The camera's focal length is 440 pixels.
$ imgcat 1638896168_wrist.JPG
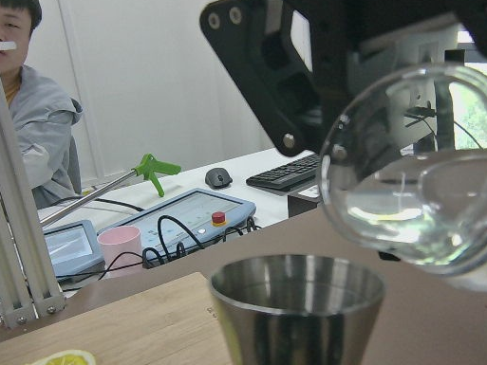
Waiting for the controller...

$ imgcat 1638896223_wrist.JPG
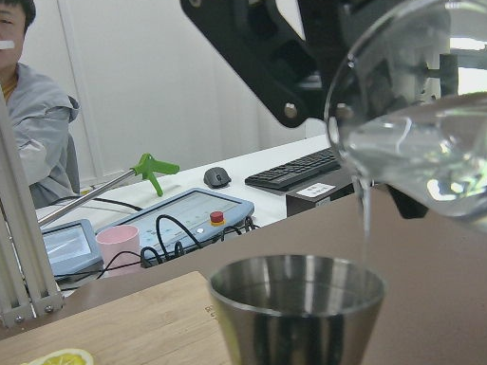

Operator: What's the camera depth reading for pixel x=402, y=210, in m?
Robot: 0.197 metres
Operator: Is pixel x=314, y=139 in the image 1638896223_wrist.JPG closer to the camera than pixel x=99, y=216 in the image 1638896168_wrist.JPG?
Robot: no
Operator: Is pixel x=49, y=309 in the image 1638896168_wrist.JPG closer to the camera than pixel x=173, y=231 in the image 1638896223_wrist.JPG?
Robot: yes
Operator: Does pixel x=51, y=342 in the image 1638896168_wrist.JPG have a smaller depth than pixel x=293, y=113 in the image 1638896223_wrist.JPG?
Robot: no
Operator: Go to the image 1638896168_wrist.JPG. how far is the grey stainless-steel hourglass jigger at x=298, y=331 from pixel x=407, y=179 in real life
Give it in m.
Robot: 0.073 metres
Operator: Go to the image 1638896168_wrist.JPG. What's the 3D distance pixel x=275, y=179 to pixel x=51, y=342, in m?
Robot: 0.803 metres
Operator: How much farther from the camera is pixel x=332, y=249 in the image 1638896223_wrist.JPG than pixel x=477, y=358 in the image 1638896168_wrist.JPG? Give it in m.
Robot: 0.225 metres
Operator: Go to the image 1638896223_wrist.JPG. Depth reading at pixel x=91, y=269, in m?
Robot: 0.801 metres
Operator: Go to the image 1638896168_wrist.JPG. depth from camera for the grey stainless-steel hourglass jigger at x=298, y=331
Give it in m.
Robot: 0.108 metres
